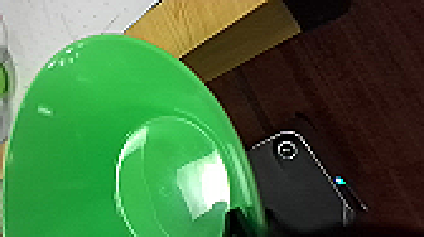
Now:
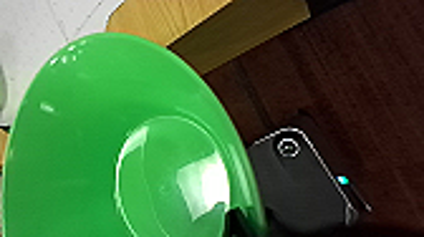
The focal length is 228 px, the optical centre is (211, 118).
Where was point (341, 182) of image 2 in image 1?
[339, 183]
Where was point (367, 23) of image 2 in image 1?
[360, 30]
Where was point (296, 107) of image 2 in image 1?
[294, 110]
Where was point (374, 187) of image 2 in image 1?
[371, 188]
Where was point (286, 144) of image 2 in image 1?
[284, 147]
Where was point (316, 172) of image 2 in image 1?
[314, 174]
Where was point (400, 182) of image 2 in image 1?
[395, 183]
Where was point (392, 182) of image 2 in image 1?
[388, 183]
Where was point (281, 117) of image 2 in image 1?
[279, 120]
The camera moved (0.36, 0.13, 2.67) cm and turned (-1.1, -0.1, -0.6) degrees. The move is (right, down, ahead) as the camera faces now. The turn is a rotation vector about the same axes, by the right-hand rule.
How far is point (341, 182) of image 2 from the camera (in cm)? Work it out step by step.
Match in image 1: (339, 183)
Lens distortion: small
Without the rotation = (339, 183) rotated by (1.1, 0.1, 0.6) degrees = (338, 180)
Shift in x = 338 - 341 = -3 px, too small to triangulate
Depth ≈ 59.9 cm
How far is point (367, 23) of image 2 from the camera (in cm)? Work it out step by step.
Match in image 1: (360, 30)
Lens distortion: small
Without the rotation = (360, 30) rotated by (1.1, 0.1, 0.6) degrees = (363, 26)
Shift in x = 363 - 367 = -4 px, too small to triangulate
Depth ≈ 74.6 cm
